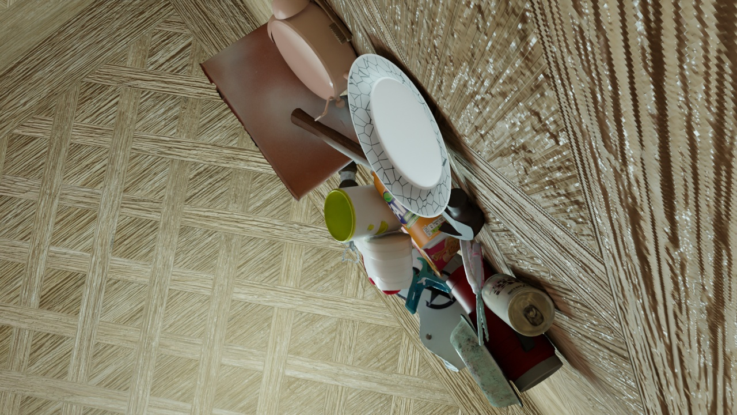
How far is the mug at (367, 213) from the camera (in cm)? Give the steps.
Edges: (325, 224), (401, 224)
True size across the line of sight ≈ 11.9 cm
Apparent size = 401 − 325 = 76 px
Focal length ≈ 530 px
Depth = focal length × true size ÷ apparent size = 530 × 11.9 ÷ 76 = 83.0 cm
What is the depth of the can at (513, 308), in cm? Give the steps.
Edges: (486, 279), (550, 327)
True size across the line of sight ≈ 9.7 cm
Apparent size = √((550 − 486)² + (327 − 279)²) = 80 px
Depth = focal length × true size ÷ apparent size = 530 × 9.7 ÷ 80 = 64.3 cm
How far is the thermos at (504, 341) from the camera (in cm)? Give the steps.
Edges: (456, 254), (539, 383)
True size across the line of sight ≈ 23.3 cm
Apparent size = √((539 − 456)² + (383 − 254)²) = 153 px
Depth = focal length × true size ÷ apparent size = 530 × 23.3 ÷ 153 = 80.7 cm
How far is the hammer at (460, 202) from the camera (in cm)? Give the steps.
Edges: (299, 108), (475, 237)
True size across the line of sight ≈ 29.1 cm
Apparent size = √((475 − 299)² + (237 − 108)²) = 218 px
Depth = focal length × true size ÷ apparent size = 530 × 29.1 ÷ 218 = 70.7 cm
